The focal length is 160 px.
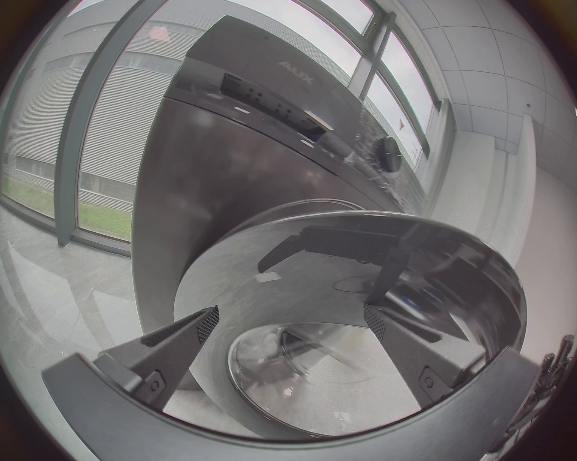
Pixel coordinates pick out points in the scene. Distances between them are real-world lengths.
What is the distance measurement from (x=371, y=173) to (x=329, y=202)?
8.6 cm

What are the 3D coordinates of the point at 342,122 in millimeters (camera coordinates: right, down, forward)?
(68, -134, 164)

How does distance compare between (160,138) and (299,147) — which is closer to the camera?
(160,138)

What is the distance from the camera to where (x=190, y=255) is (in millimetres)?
166

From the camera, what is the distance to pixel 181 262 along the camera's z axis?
6.45 inches

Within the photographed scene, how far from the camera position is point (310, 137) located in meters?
0.162

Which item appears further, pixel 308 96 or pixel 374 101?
pixel 374 101

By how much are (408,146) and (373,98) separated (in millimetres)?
829

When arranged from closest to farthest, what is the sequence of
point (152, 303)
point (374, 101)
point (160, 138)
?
point (160, 138) < point (152, 303) < point (374, 101)

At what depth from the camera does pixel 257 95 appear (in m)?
0.124

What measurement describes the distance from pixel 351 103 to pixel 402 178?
182mm

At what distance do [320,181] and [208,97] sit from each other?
6.17 inches

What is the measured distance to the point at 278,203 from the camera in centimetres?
18.5

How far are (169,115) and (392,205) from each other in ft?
1.206

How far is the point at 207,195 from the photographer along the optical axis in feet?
0.491

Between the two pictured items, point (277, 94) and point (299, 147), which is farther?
point (299, 147)

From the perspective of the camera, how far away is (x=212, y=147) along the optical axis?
0.434ft

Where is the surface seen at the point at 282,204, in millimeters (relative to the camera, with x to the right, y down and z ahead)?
(-7, -30, 187)

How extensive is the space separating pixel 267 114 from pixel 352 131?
11.1cm

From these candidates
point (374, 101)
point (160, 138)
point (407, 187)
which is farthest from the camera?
point (374, 101)

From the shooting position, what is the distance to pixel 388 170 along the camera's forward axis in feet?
0.736

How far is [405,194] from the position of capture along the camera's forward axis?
279mm

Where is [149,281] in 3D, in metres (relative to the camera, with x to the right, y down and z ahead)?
(-0.178, 0.067, 0.153)
